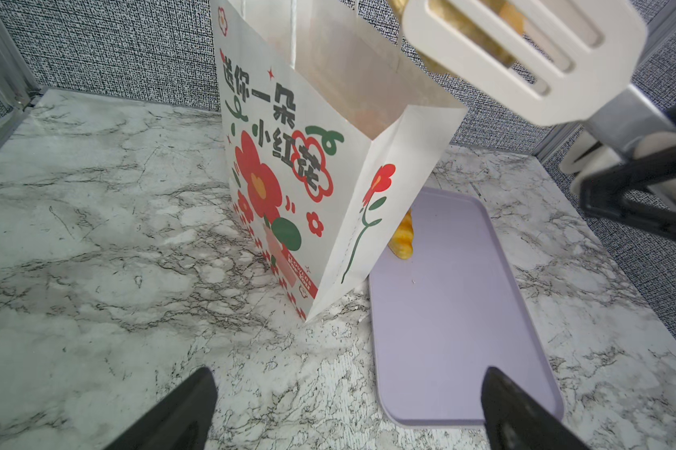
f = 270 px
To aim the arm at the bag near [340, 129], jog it 0.001 meters to the left and 0.065 meters up.
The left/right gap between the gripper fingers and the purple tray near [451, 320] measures 0.161 meters to the right.
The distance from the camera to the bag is 0.160 meters.
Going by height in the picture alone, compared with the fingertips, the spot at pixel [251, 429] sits lower.
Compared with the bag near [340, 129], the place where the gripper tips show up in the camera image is lower.
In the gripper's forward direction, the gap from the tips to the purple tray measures 0.242 meters.
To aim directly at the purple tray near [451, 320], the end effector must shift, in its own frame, down.
